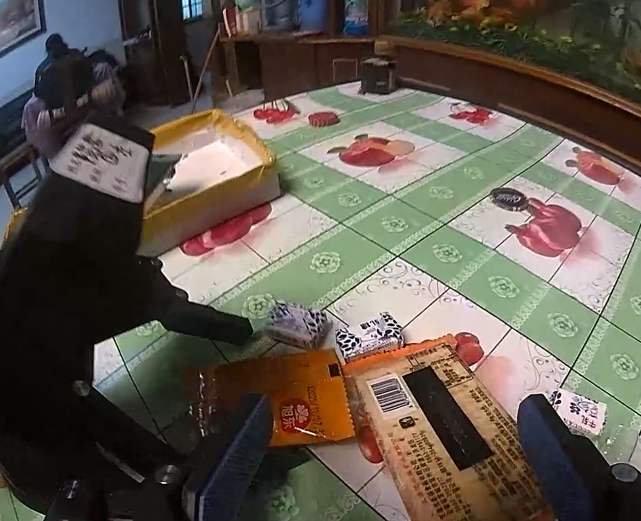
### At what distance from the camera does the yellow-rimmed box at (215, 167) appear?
The estimated depth of the yellow-rimmed box at (215, 167) from the camera is 0.398 meters.

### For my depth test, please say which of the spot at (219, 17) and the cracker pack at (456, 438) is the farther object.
As for the spot at (219, 17) and the cracker pack at (456, 438), the farther away is the spot at (219, 17).

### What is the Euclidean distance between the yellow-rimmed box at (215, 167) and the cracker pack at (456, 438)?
From the yellow-rimmed box at (215, 167) to the cracker pack at (456, 438) it is 0.366 meters.

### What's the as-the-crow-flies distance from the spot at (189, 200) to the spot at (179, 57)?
As the crow flies, the spot at (189, 200) to the spot at (179, 57) is 3.859 meters.

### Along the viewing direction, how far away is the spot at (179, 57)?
From where the picture was taken, the spot at (179, 57) is about 3.231 meters away.

